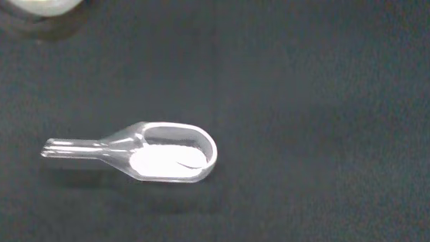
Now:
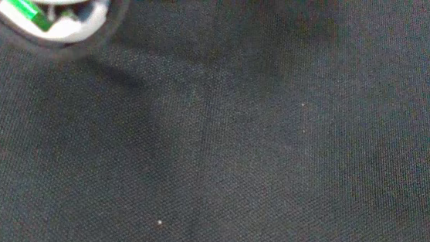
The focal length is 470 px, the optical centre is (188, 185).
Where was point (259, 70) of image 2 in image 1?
[240, 208]
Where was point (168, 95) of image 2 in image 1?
[196, 231]
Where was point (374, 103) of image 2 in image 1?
[303, 214]
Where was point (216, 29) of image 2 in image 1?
[215, 191]
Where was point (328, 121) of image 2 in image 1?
[279, 229]
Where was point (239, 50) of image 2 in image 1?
[228, 200]
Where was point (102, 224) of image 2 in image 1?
out of view
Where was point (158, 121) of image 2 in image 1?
out of view
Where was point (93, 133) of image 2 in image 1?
out of view
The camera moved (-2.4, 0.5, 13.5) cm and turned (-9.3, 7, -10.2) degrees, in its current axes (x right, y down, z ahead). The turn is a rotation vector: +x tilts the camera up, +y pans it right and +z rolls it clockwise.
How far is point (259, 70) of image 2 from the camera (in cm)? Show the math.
In image 1: (240, 208)
Lens distortion: small
With the camera's turn undone = (240, 208) rotated by (9.3, -7, 10.2) degrees = (185, 136)
Parallax in x = 185 - 259 = -74 px
Pixels from centre = 185 - 188 = -3 px
Depth = (focal length × move right - pixels from centre × move ahead) / parallax = (470 × (-2.4) - (-3) × 13.5) / (-74) = (-1128 - (-40.5)) / (-74) = -1087.5 / (-74) = 14.7 cm
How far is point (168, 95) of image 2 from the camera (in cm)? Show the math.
In image 1: (196, 231)
Lens distortion: small
With the camera's turn undone = (196, 231) rotated by (9.3, -7, 10.2) degrees = (137, 150)
Parallax in y = 150 - 95 = 55 px
Pixels from centre = 150 - 185 = -35 px
Depth = (focal length × move down - pixels from centre × move ahead) / parallax = (470 × 0.5 - (-35) × 13.5) / 55 = (235 - (-472.5)) / 55 = 707.5 / 55 = 12.9 cm
